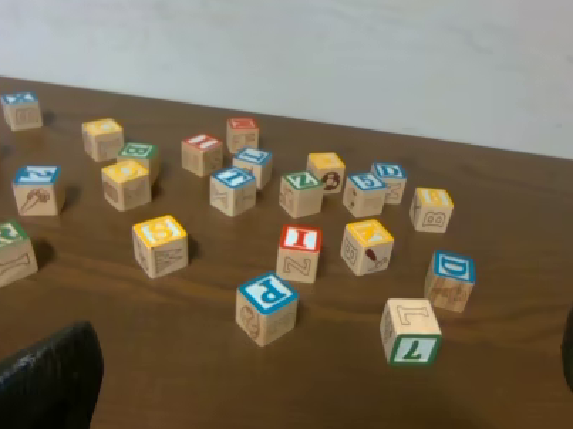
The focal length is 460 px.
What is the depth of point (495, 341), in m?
0.328
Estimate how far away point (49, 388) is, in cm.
7.3
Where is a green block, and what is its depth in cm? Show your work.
Location: (410, 331)
Edges: (410, 299), (410, 364)
Size in pixels = 364 - 299 = 65 px
Actual size ≈ 4.1 cm
Distance = focal length × actual size / size in pixels = 460 × 4.1 / 65 = 29.0 cm
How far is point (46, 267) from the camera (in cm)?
32.8
